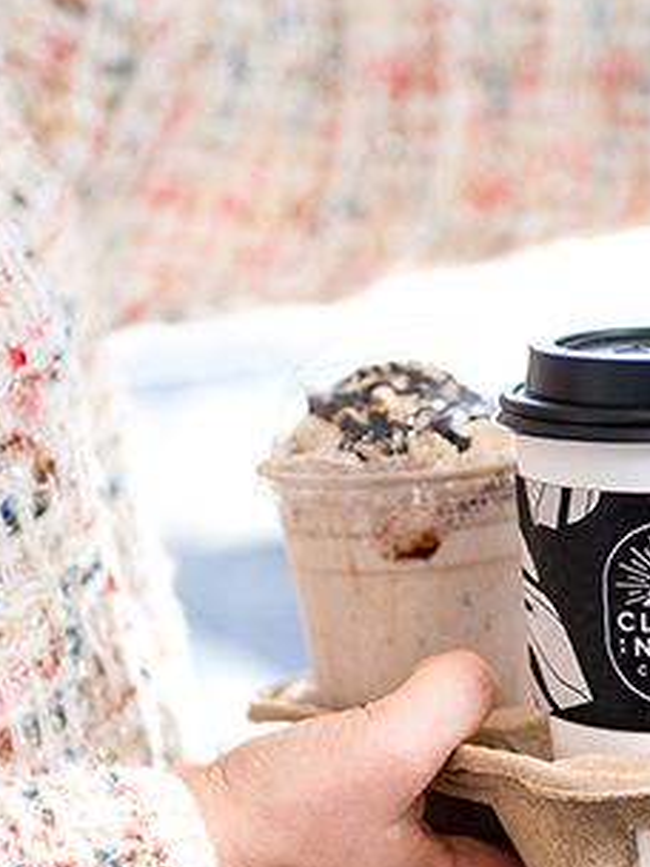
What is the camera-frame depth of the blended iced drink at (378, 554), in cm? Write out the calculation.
Edge pixels: (374, 361), (372, 702)
Physical size across the line of sight ≈ 10.0 cm
Apparent size = √((374 − 372)² + (702 − 361)²) = 341 px
Focal length ≈ 3800 px
Distance = focal length × physical size / apparent size = 3800 × 10.0 / 341 = 111.4 cm
